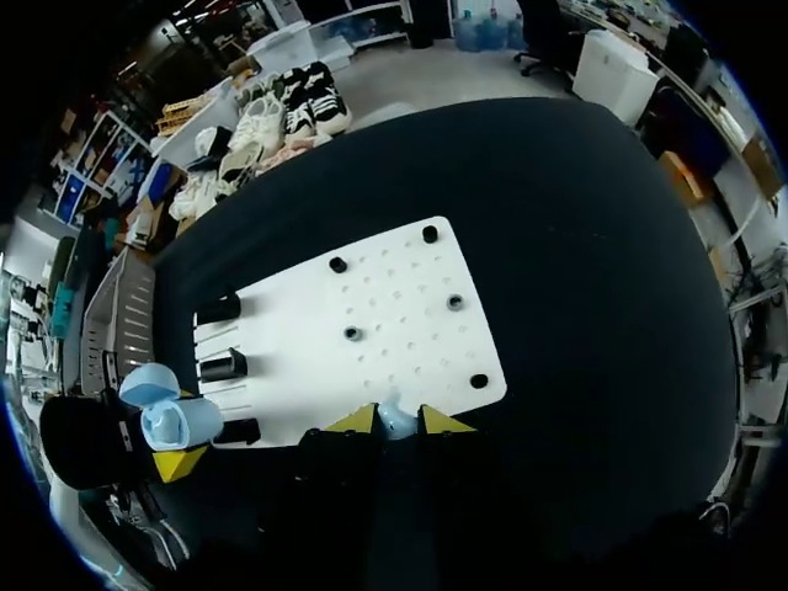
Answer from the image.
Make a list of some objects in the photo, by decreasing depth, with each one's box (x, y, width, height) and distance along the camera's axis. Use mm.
1. white sneaker: [228, 94, 56, 64], 581 mm
2. black and white sneaker: [284, 101, 31, 41], 573 mm
3. black and white sneaker: [309, 85, 43, 50], 559 mm
4. white perforated board: [195, 217, 311, 230], 205 mm

